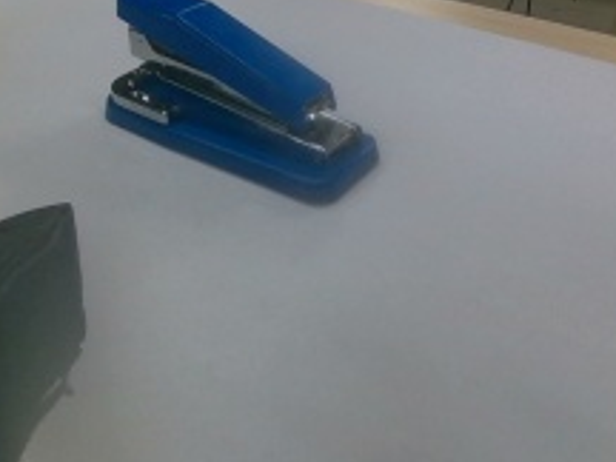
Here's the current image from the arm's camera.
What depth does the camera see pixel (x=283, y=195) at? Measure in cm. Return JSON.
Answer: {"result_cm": 25.7}
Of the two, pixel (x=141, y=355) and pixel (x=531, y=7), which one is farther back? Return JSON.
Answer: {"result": "pixel (x=531, y=7)"}
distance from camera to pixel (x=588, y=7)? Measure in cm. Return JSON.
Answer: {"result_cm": 133.9}
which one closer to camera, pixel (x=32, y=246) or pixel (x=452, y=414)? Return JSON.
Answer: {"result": "pixel (x=32, y=246)"}
